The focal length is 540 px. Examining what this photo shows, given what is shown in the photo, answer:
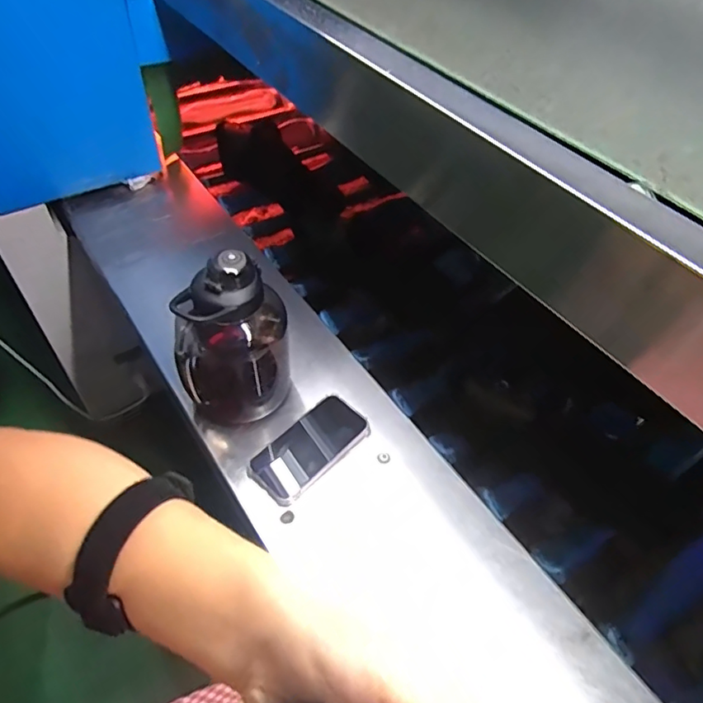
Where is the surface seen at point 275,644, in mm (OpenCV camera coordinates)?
(-31, 120, 230)

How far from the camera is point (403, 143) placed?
2.135ft

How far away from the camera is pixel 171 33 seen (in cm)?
89.8

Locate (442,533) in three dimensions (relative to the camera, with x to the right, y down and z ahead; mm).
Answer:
(108, 213, 643)

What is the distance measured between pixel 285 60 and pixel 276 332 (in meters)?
0.315

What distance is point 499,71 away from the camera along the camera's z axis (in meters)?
0.483

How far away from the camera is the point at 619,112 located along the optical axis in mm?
447

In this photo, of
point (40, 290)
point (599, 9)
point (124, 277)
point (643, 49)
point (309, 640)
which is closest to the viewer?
point (309, 640)

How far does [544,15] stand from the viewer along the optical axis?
64.1cm

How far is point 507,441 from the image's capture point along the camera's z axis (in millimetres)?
665

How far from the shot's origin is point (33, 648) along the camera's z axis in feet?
3.893

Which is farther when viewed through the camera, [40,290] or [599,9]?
[40,290]

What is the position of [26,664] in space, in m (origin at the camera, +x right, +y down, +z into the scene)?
(-0.673, 0.649, 1.180)

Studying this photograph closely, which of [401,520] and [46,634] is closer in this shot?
[401,520]

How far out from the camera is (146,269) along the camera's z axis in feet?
3.083

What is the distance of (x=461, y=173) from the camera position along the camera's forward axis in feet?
2.186

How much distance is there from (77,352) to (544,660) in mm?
1166

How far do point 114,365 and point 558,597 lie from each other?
1.119 m

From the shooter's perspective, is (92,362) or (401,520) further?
(92,362)

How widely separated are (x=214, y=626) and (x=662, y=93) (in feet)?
1.807

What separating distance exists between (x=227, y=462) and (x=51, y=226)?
2.118ft

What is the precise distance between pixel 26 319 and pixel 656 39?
1.766 meters

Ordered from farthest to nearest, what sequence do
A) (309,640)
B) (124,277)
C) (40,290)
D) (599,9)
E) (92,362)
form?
1. (92,362)
2. (40,290)
3. (124,277)
4. (599,9)
5. (309,640)
